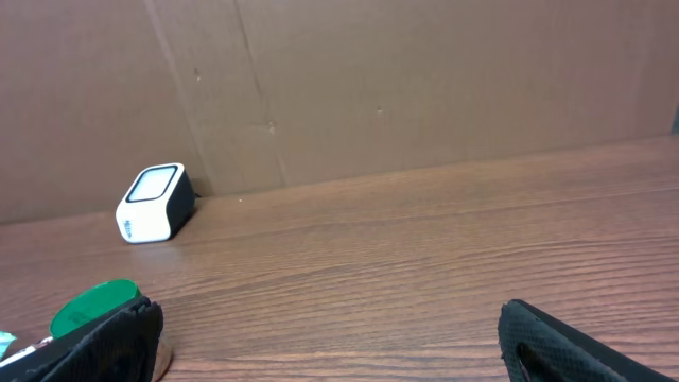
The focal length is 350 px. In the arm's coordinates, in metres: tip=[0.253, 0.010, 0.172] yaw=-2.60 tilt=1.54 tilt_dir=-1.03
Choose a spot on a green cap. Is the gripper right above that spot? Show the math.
Green cap: at (111, 293)
Where the gripper would land: below the image
Offset right in the image ~ -0.218 m
Offset up in the image ~ 0.157 m
Image right, in the arm's axes = (cos(yaw), sin(yaw)) = (cos(-2.60), sin(-2.60)) = (-0.857, -0.516)
Image up, in the arm's axes = (-sin(yaw), cos(yaw)) = (0.516, -0.857)
Move = offset right * image right + offset up * image up = -0.218 * (-0.857, -0.516) + 0.157 * (0.516, -0.857) = (0.268, -0.022) m
Goal = tip + move = (0.253, 0.010) + (0.268, -0.022) = (0.521, -0.012) m
Distance to move = sqrt(0.268**2 + (-0.022)**2) = 0.269 m
Lined up (within 0.02 m)? 0.269 >= 0.02, so no
